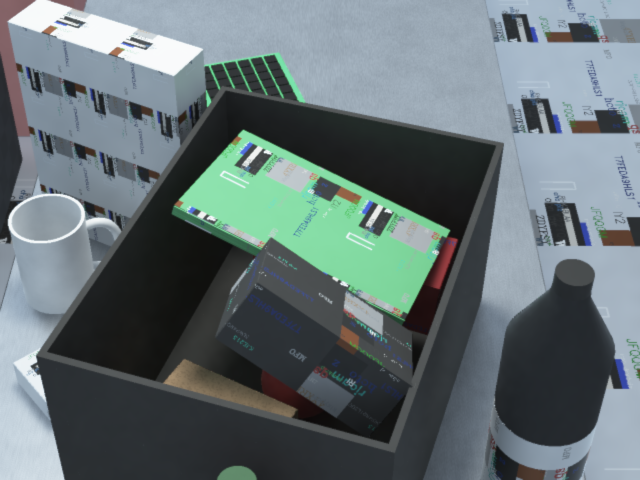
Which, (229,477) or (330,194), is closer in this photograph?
(229,477)

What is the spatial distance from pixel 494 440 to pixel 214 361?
34.7cm

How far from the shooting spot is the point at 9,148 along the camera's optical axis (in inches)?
101.04

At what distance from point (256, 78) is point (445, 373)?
24.89 inches

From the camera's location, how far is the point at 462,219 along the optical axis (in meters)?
1.219

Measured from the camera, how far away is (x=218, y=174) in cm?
109.7

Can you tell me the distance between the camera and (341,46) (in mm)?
1673

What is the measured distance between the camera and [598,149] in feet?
8.963

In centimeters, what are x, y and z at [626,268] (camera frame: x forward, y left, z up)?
(243.1, -64.3, -6.0)

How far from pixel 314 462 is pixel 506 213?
0.586 meters

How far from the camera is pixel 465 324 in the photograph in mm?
1177

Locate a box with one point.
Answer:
(103, 106)

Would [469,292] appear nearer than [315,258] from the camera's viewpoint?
No

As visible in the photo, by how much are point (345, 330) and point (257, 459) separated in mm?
126

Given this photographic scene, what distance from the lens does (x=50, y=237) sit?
4.255ft

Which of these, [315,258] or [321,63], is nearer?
[315,258]

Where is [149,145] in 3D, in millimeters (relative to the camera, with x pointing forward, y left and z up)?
(1210, 178, 99)

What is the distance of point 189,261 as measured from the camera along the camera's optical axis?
3.998ft
